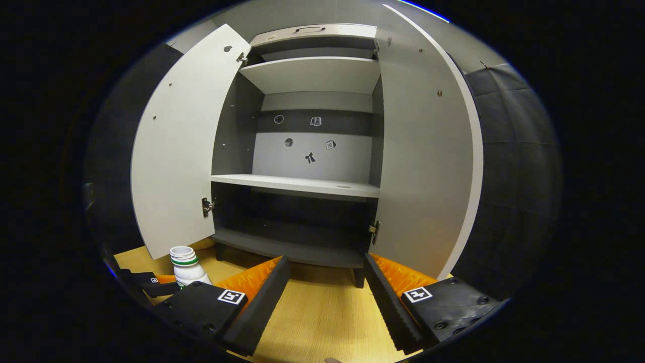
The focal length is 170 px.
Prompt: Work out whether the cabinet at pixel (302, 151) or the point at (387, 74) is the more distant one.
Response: cabinet at pixel (302, 151)

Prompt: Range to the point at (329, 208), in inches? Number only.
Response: 24.0

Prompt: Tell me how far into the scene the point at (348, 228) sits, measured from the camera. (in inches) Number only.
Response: 24.2

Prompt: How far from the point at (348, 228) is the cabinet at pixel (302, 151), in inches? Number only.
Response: 15.1

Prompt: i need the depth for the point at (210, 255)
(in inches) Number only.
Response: 18.1

